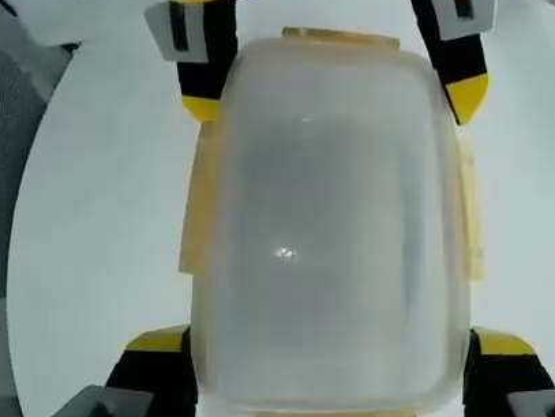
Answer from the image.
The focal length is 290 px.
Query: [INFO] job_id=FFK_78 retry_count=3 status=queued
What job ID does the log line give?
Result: FFK_78
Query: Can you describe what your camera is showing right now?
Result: A translucent plastic container with tan side flaps sits over a white, round-edged table, with black and yellow-tipped gripper fingers around it.
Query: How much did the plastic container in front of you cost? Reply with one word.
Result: Unknown
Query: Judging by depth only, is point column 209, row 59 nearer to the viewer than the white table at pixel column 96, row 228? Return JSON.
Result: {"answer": true}
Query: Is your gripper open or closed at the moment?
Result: Open, around the container
